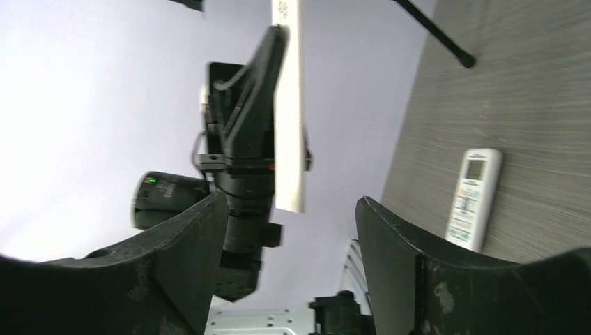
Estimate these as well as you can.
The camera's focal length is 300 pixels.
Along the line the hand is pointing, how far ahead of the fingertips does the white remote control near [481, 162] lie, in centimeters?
16.1 centimeters.
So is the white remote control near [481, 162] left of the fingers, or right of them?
Right.
